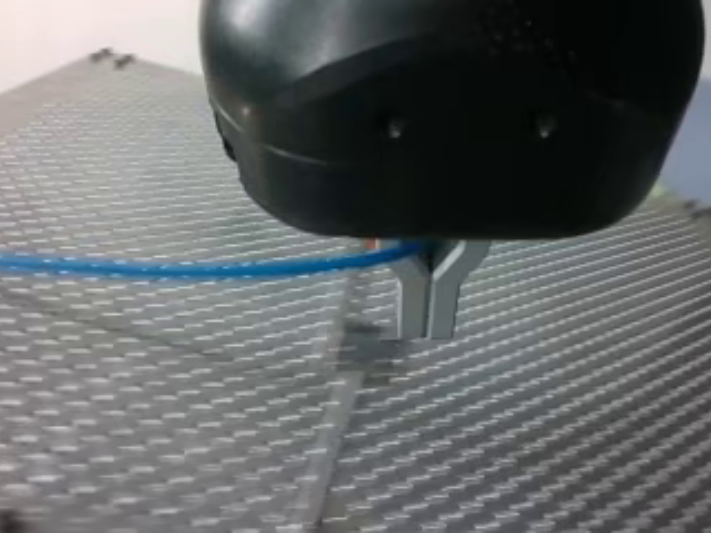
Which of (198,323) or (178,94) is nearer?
(198,323)

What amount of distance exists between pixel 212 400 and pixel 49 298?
13.3cm

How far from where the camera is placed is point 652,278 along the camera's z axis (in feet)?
2.135

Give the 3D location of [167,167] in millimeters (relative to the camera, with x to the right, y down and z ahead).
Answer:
(-172, -90, 628)

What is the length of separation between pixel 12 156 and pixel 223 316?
0.882 ft

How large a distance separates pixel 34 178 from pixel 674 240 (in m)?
0.648

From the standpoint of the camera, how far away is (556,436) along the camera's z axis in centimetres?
42.3

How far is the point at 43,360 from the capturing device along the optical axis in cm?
38.9

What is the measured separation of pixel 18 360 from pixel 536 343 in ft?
1.142

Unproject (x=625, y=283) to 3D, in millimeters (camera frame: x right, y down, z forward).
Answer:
(254, 16, 628)

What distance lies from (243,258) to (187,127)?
0.257m

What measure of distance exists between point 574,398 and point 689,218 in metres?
0.475

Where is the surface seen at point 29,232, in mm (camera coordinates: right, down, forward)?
(-232, -24, 492)

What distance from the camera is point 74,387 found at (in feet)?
1.232

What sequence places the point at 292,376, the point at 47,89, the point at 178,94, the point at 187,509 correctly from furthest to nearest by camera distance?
the point at 178,94 > the point at 47,89 > the point at 292,376 > the point at 187,509

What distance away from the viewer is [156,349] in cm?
41.5

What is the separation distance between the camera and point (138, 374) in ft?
1.295

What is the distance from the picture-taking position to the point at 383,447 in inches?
15.13

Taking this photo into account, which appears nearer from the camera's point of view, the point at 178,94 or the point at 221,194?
the point at 221,194

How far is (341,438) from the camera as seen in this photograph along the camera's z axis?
1.262ft

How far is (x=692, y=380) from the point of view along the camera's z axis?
20.12 inches

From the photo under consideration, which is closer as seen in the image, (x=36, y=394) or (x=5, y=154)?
(x=36, y=394)

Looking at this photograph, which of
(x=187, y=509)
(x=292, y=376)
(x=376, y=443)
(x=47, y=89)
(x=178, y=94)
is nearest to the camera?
(x=187, y=509)
